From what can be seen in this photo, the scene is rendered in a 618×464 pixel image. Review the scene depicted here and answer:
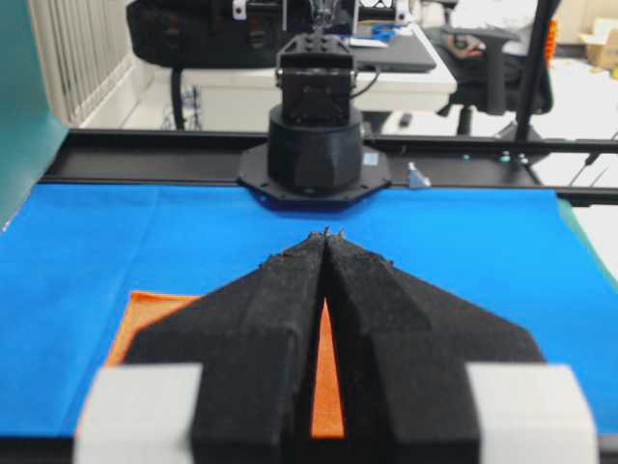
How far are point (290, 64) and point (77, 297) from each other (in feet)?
1.133

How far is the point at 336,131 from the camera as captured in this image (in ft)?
2.402

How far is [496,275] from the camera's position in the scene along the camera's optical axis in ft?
2.162

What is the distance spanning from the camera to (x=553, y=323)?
0.592m

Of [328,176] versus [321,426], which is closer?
[321,426]

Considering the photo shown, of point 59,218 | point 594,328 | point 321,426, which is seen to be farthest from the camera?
point 59,218

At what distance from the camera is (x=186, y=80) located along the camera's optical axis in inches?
54.19

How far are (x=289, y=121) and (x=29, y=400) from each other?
421 millimetres

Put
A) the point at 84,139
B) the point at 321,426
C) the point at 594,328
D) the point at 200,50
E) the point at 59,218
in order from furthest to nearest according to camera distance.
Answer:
the point at 200,50, the point at 84,139, the point at 59,218, the point at 594,328, the point at 321,426

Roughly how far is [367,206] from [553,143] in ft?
1.132

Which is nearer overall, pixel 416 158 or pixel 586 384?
pixel 586 384

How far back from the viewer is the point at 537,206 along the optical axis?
0.788 m

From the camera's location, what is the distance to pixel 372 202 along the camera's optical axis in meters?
0.793

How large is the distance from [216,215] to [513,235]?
0.358m

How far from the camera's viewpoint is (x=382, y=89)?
1399 millimetres

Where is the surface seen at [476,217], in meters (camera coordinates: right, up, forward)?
(0.221, 0.013, 0.760)

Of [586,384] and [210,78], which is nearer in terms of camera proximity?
[586,384]

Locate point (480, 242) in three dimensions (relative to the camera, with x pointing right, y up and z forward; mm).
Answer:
(212, -16, 714)

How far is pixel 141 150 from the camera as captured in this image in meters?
0.929

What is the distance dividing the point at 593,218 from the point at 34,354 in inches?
25.84

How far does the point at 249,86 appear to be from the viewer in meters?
1.381

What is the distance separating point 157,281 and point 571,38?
14.699ft

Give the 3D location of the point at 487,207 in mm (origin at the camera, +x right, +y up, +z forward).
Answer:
(242, 27, 784)
